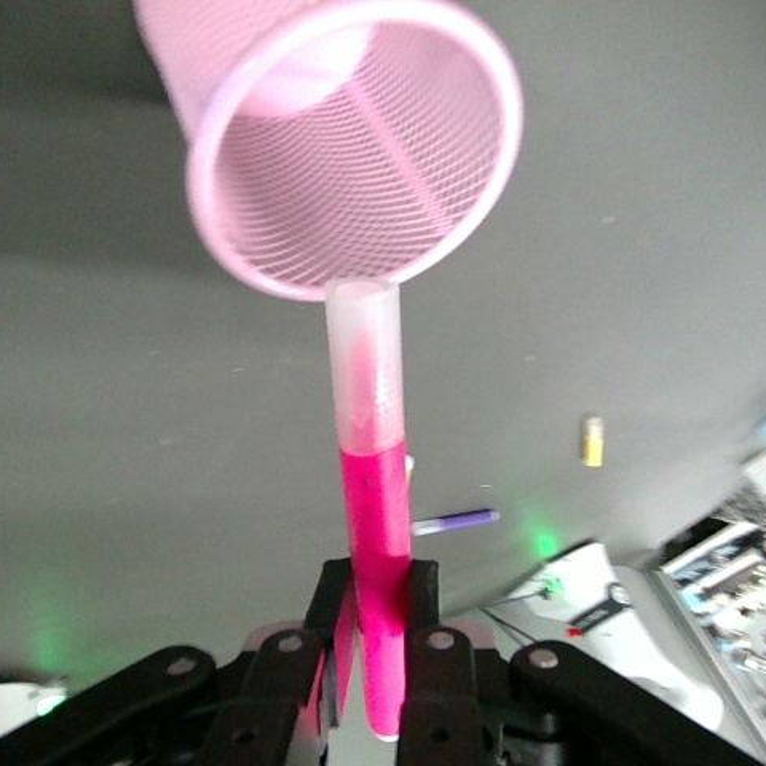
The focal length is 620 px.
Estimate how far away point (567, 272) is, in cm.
40.6
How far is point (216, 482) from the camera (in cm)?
43.4
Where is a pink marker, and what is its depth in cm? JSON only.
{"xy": [364, 339], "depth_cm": 11.8}
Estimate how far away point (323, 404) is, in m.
0.411
